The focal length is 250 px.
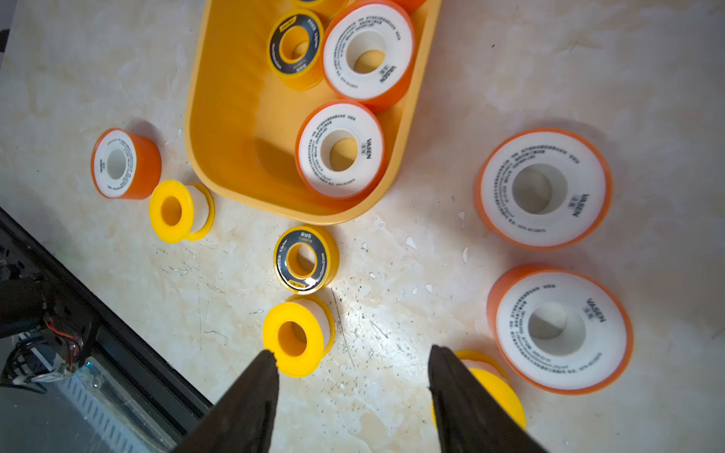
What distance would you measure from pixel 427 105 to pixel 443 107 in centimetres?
1.2

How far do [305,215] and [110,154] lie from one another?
10.68 inches

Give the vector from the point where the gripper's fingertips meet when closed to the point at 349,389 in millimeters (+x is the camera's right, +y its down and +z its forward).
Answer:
(-5, 89, 127)

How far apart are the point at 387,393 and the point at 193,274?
22.4 cm

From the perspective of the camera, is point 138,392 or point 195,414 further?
point 138,392

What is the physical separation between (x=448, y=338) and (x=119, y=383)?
0.38 metres

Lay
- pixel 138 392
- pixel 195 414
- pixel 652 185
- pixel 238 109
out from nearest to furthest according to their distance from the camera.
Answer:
pixel 652 185, pixel 238 109, pixel 195 414, pixel 138 392

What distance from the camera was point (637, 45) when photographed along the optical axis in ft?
0.55

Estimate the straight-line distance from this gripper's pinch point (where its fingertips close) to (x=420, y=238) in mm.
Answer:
127

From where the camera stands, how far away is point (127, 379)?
0.30m

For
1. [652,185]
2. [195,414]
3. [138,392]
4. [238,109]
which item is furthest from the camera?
[138,392]

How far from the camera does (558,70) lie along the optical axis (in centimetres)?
17.8

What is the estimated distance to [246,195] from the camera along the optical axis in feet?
0.57

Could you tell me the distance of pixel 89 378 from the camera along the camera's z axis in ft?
1.02

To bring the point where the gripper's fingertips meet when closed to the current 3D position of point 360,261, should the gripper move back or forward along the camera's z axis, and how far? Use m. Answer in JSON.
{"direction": "forward", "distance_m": 0.124}

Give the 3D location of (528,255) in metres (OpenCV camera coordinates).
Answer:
(0.126, 0.025, 0.183)

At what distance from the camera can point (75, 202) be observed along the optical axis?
32.9 cm

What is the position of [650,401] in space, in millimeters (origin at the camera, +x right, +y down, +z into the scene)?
(191, 111, 164)

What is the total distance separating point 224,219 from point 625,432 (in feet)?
1.15

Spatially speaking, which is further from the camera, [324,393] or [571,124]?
[324,393]

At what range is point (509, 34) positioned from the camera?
18.7cm

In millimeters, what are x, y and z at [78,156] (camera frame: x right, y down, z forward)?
(-356, -74, 328)

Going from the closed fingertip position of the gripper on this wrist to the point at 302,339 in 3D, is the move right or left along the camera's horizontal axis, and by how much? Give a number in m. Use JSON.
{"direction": "left", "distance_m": 0.046}

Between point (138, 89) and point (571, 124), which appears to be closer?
point (571, 124)

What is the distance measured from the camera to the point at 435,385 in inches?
3.55

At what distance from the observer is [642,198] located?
0.541ft

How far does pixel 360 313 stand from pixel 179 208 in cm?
20.7
